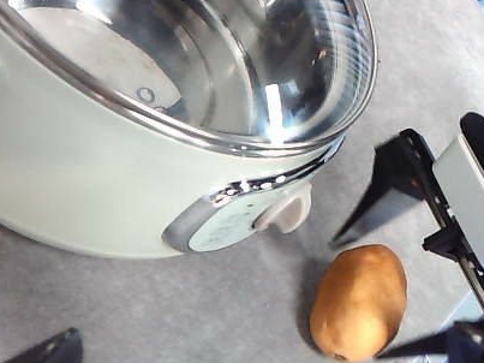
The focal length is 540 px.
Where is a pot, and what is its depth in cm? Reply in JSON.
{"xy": [169, 124], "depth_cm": 20.8}
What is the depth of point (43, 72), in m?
0.19
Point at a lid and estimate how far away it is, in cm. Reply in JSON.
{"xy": [234, 48], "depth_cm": 38.2}
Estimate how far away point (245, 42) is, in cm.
37.9
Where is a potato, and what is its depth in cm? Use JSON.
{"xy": [359, 304], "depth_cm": 36.6}
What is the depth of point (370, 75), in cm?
30.0
